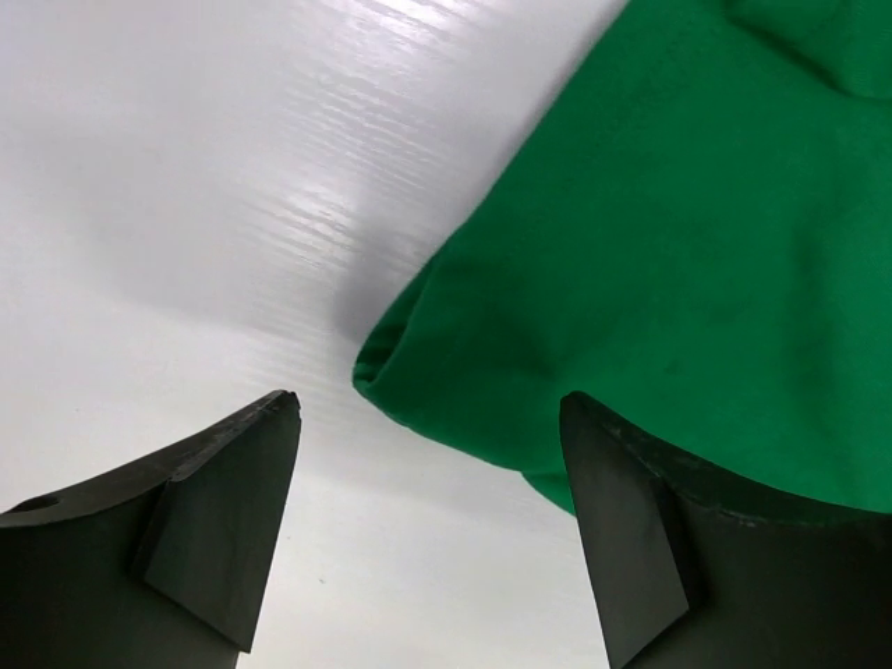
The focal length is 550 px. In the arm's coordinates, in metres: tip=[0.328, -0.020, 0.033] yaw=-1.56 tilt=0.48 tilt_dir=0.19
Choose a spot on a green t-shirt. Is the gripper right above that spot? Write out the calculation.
Green t-shirt: at (676, 257)
Spot straight below the gripper: (430, 393)
Offset right in the picture: about 0.064 m
Offset up in the picture: about 0.037 m
Picture right, in the arm's axes = (cos(yaw), sin(yaw)) = (cos(-1.56), sin(-1.56)) = (0.011, -1.000)
Picture up, in the arm's axes = (-sin(yaw), cos(yaw)) = (1.000, 0.011)
Move = offset right * picture right + offset up * picture up = 0.064 * (0.011, -1.000) + 0.037 * (1.000, 0.011) = (0.038, -0.064) m
New position = tip + move = (0.328, -0.020) + (0.038, -0.064) = (0.366, -0.084) m
Length of the move = sqrt(0.038^2 + (-0.064)^2) = 0.074 m
Lined up (within 0.02 m)? 0.074 >= 0.02, so no
